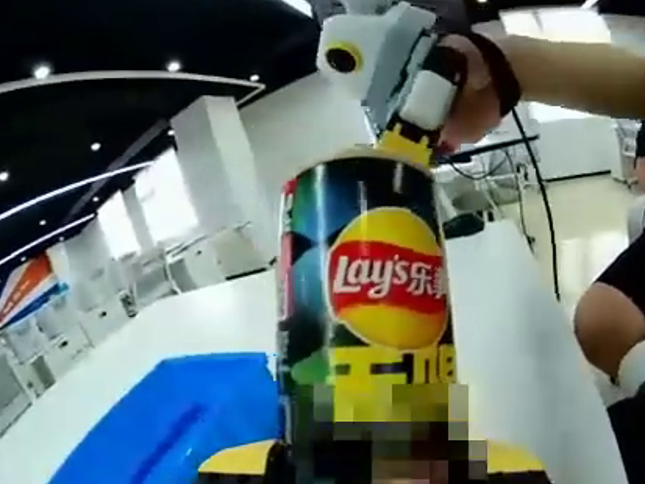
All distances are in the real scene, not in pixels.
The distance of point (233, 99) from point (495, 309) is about 513 centimetres.
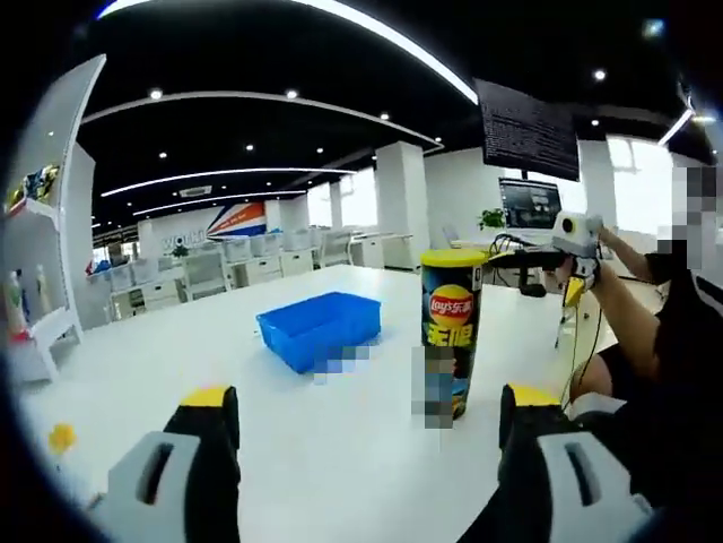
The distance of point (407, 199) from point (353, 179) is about 199 centimetres.
